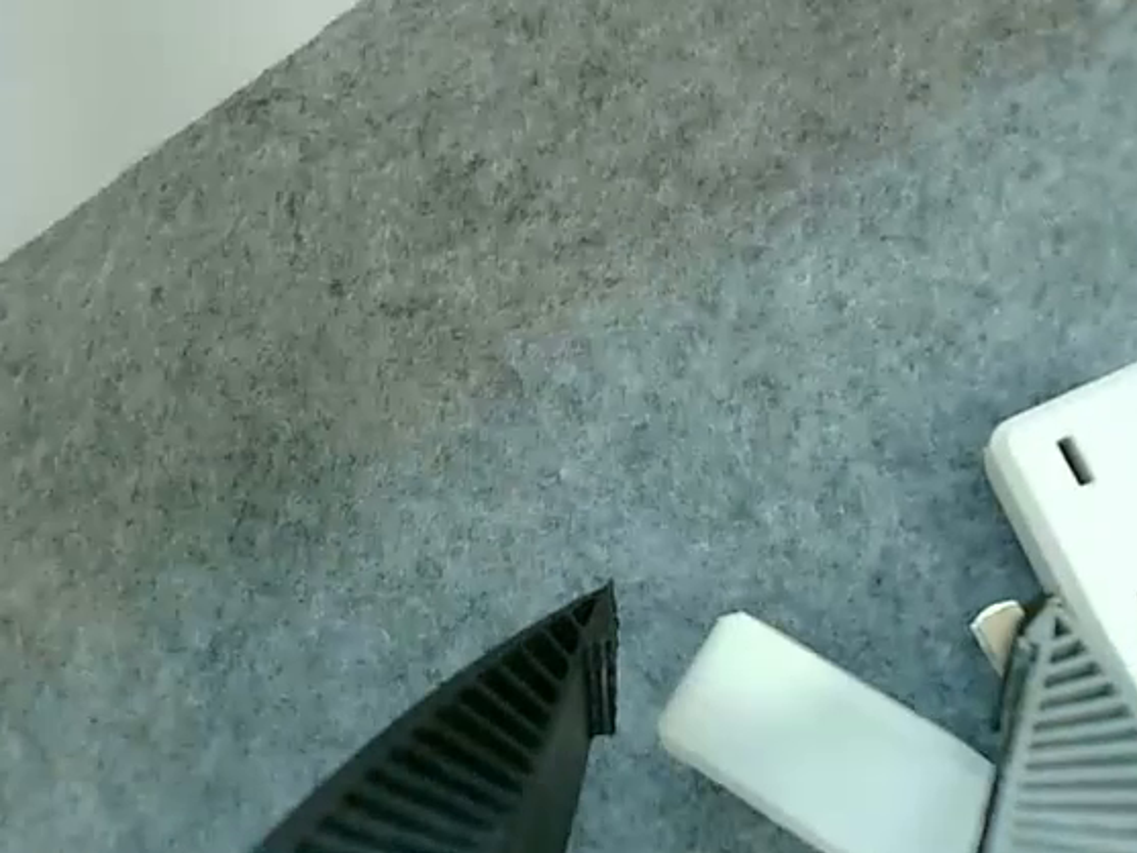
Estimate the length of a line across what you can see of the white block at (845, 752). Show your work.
Real span ≈ 2.0 cm
Opposite edges: (796, 835), (881, 693)
Span in the image = √((881 - 796)² + (835 - 693)²) = 165 px
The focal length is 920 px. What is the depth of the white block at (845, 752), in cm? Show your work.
Depth = focal length × real span / span in the image = 920 × 2.0 / 165 = 11.2 cm
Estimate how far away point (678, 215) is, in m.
0.165
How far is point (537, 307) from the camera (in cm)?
16.9
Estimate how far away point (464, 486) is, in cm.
16.6
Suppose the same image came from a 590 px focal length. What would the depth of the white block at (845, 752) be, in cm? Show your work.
Depth = focal length × real span / span in the image = 590 × 2.0 / 165 = 7.2 cm
